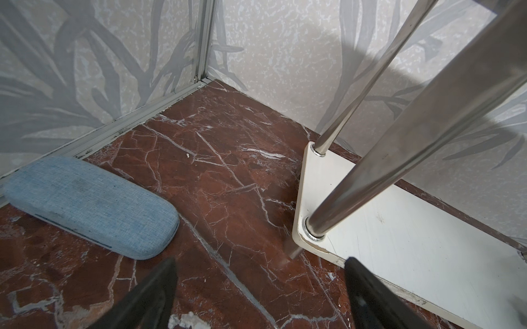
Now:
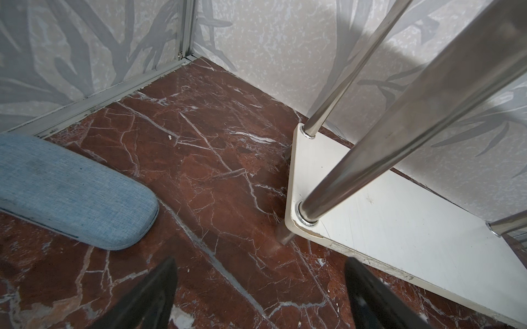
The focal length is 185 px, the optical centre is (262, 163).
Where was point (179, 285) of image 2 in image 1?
[196, 294]
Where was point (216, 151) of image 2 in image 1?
[229, 168]
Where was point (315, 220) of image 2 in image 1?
[322, 235]
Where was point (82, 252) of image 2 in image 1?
[113, 261]
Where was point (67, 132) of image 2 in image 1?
[101, 153]
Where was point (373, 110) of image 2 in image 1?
[381, 125]
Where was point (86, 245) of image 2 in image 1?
[117, 255]
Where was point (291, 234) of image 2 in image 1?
[299, 248]
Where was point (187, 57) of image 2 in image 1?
[202, 79]
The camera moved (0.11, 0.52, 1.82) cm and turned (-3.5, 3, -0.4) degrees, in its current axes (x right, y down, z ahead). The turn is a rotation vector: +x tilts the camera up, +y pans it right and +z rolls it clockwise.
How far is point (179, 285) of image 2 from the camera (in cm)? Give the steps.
Match in image 1: (196, 294)
Lens distortion: small, but non-square pixels can throw off triangulation
Depth by eye ≈ 18.1 cm
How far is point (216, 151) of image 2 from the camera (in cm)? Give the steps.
Match in image 1: (229, 168)
Lens distortion: small
Corrected for the turn = (229, 168) rotated by (3.5, -3, 0.4) degrees = (219, 156)
Shift in y = 156 − 151 = 5 px, too small to triangulate
Depth by eye ≈ 30.7 cm
